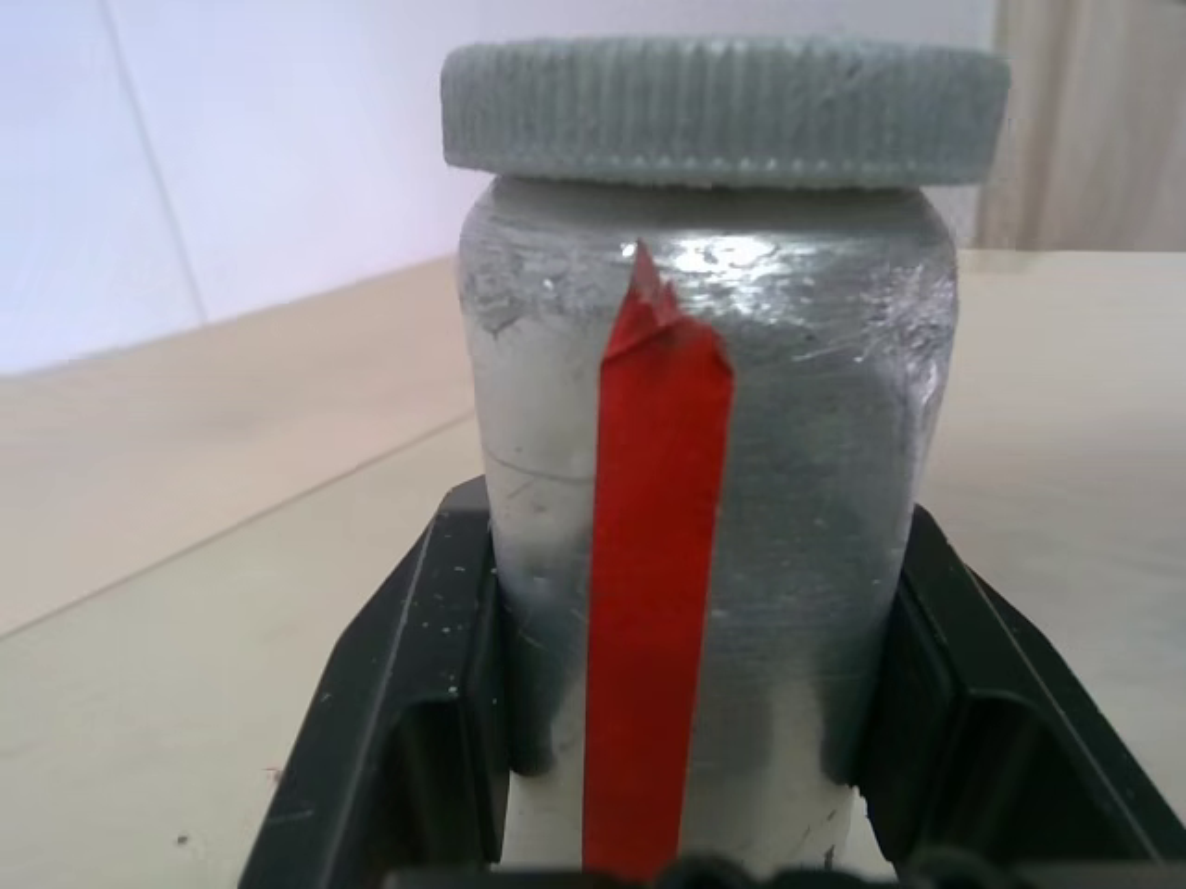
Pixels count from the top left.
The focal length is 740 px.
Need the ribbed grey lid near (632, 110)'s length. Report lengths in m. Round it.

0.04 metres.

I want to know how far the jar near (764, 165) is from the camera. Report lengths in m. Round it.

0.05 metres.

